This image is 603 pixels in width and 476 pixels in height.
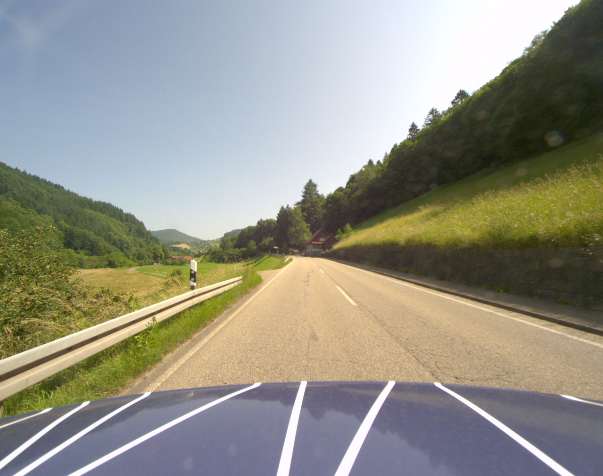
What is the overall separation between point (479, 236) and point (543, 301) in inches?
154

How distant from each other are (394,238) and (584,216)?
1388cm

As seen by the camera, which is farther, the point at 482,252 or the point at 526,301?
the point at 482,252

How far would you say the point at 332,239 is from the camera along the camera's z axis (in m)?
71.4

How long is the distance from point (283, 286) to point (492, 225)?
29.4 ft

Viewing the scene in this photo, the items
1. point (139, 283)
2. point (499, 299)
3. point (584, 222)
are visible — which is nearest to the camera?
point (584, 222)

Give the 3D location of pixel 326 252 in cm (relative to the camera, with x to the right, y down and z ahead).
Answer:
(653, 385, 6578)

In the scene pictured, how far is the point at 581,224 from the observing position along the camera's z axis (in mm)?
6765

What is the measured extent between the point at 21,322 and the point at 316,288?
29.5 feet

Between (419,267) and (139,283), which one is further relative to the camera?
(139,283)

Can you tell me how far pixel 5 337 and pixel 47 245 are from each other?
14.1ft

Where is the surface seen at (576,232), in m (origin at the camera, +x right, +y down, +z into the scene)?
(7.43, -0.15, 6.95)

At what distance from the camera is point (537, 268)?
24.8 ft

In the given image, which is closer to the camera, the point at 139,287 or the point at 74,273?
the point at 74,273

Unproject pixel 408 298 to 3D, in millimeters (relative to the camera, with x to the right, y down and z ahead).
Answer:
(3747, 2132, 8958)

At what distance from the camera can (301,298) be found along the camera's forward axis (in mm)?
9081

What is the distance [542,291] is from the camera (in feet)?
23.7

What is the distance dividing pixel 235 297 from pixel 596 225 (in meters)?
9.89

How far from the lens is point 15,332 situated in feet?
11.2

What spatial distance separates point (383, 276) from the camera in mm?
16536

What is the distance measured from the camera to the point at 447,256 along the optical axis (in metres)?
12.6

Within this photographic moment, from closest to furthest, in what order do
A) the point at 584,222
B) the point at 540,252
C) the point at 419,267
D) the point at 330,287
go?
the point at 584,222 < the point at 540,252 < the point at 330,287 < the point at 419,267

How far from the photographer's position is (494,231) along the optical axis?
992cm
